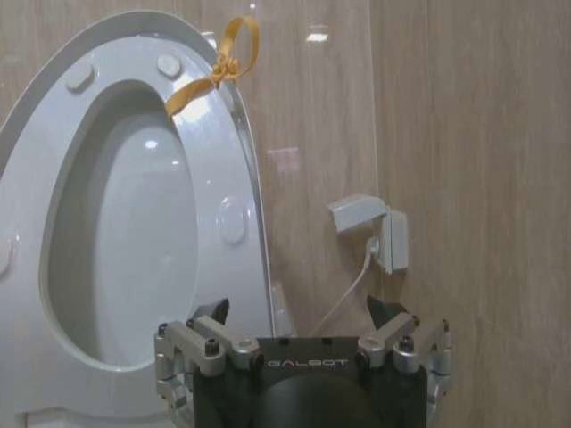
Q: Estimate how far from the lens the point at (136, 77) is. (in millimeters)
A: About 419 millimeters from the camera.
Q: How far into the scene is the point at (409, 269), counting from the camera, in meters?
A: The depth is 0.618 meters.
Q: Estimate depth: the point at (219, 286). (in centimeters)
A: I'd estimate 34.1 centimeters.
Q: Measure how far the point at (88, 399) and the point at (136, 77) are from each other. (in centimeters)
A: They're about 32.6 centimeters apart.
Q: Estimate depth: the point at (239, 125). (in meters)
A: About 0.412 meters from the camera.
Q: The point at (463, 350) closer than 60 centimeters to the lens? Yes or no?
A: Yes.
